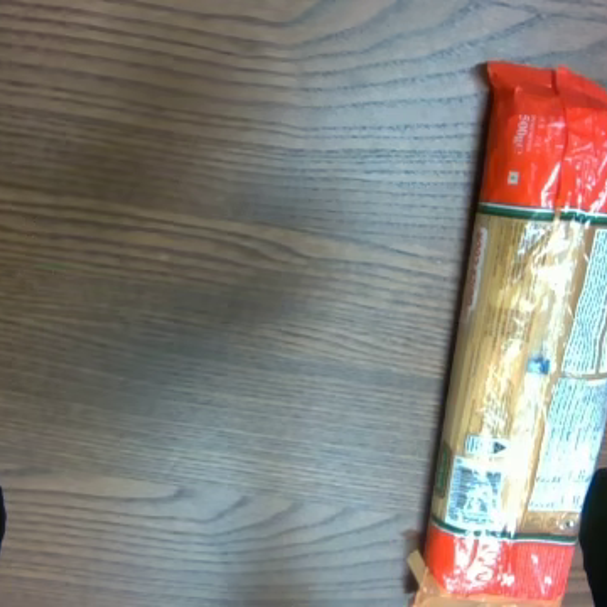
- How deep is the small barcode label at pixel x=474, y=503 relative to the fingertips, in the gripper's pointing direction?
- Around 0.151 m
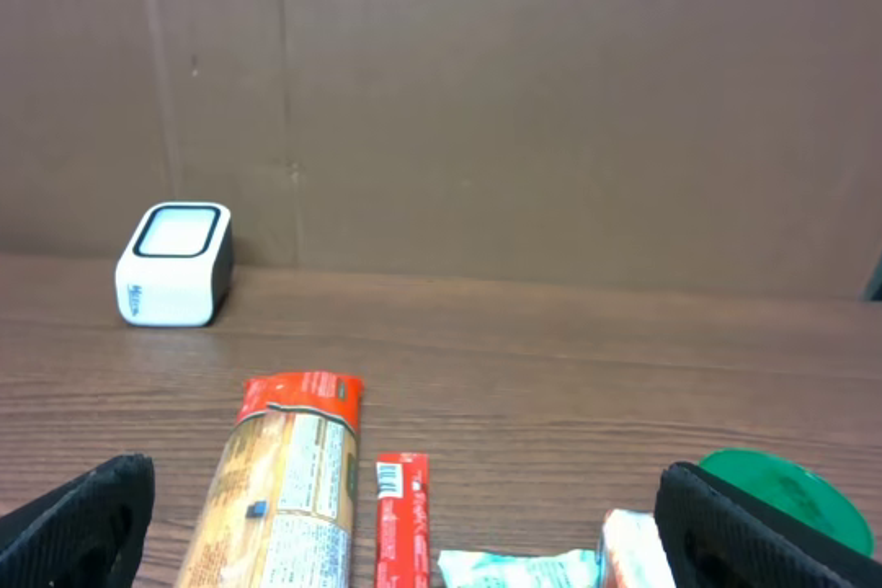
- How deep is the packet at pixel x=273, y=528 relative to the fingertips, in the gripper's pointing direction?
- Around 0.119 m
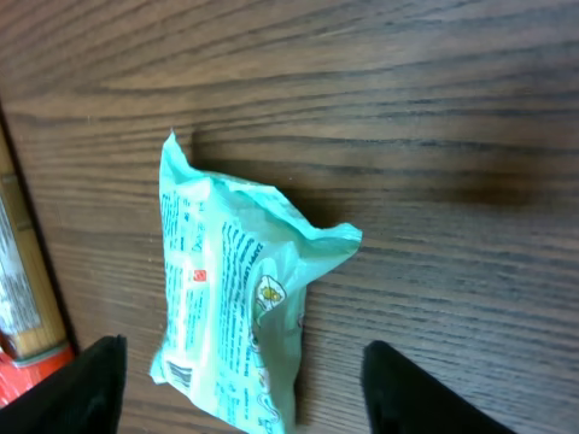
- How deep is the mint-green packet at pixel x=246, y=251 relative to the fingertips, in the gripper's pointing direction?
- Around 0.036 m
